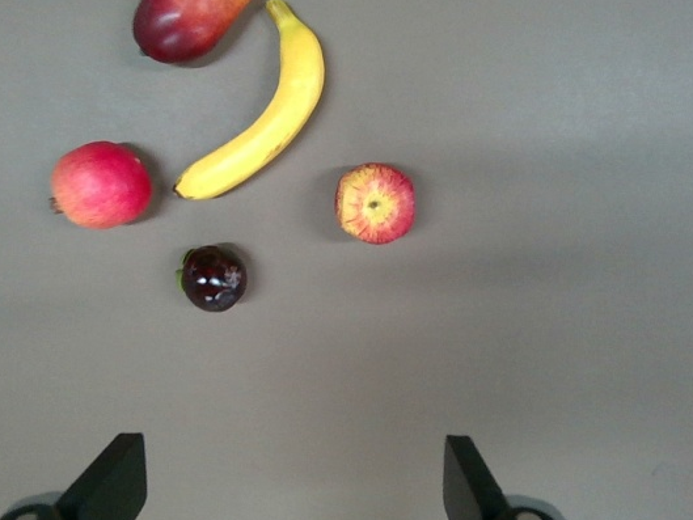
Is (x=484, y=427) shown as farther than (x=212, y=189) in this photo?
Yes

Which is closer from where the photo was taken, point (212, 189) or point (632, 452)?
point (212, 189)

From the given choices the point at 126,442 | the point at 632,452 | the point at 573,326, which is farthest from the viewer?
the point at 632,452

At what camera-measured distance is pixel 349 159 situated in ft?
1.577

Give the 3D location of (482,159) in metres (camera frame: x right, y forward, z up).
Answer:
(0.128, 0.484, 0.095)

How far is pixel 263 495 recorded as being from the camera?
1.832ft

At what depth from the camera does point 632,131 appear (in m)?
0.484

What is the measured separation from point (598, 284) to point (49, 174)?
548 millimetres

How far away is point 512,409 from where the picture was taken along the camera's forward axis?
0.545 metres

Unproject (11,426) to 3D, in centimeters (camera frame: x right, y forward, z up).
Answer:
(-36.4, 52.8, -18.1)

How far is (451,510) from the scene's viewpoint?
0.143 metres

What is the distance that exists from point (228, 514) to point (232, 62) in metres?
0.480

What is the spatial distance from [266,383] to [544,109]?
1.252 ft

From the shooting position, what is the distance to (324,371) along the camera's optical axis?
1.730ft

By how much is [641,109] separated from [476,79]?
157 mm

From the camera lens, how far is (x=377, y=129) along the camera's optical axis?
47.5 cm

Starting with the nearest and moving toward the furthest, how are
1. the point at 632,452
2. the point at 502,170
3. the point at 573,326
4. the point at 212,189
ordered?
1. the point at 212,189
2. the point at 502,170
3. the point at 573,326
4. the point at 632,452

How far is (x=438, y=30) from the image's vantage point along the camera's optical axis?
458mm

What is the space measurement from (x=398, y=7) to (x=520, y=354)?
1.171 feet

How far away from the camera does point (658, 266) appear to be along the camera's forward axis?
1.687 feet

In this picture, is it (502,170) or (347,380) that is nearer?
(502,170)

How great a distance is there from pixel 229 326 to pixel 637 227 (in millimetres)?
415

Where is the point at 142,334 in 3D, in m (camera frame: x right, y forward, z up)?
(-0.210, 0.511, -0.077)
